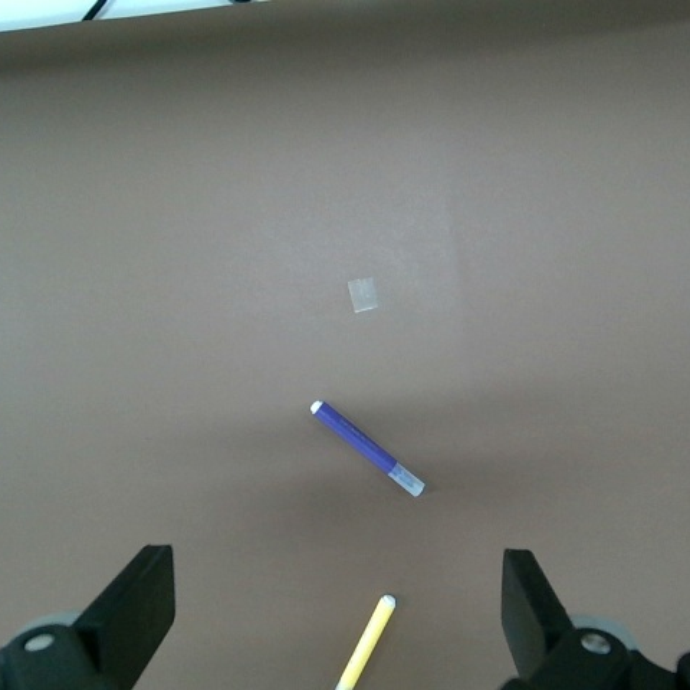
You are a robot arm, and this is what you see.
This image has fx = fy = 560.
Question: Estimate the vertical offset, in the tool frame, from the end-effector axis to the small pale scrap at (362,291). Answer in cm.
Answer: up: 8.7 cm

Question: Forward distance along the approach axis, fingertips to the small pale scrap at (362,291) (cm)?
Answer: approximately 37.6 cm

